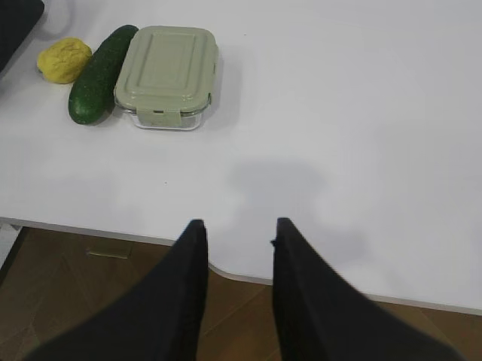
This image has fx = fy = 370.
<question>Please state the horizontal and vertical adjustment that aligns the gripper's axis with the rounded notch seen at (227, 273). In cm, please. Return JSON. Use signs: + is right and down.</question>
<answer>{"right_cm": -0.9, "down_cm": 16.9}</answer>
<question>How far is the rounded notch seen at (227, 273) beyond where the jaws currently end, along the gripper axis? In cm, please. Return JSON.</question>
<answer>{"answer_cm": 18.4}</answer>
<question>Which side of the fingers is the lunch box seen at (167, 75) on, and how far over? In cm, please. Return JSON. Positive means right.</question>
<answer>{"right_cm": -7.5}</answer>
